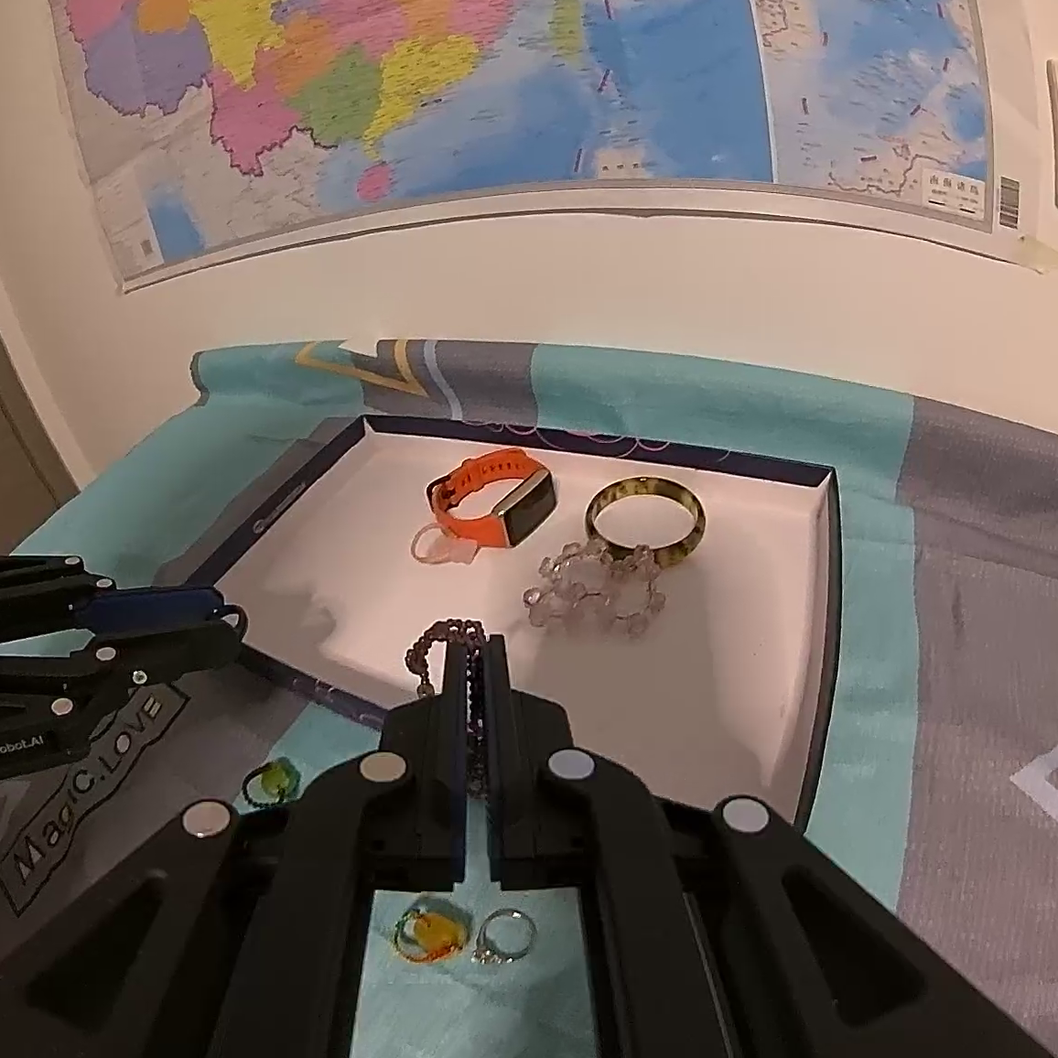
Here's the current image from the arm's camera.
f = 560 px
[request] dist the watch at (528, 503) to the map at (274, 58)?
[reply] About 40.7 cm
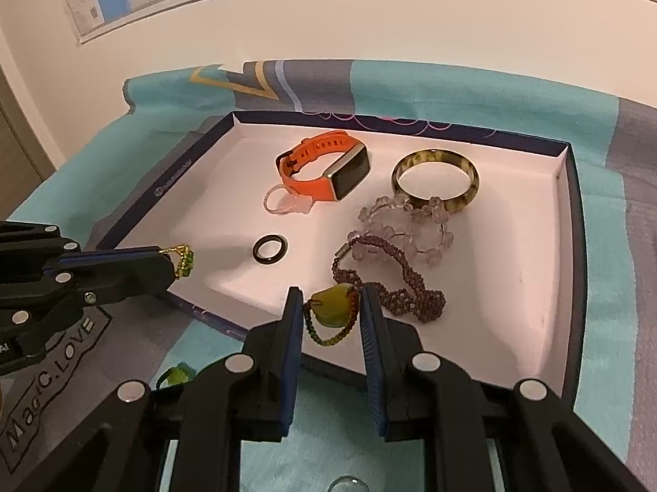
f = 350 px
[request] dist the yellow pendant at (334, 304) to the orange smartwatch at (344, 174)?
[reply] About 13.3 cm
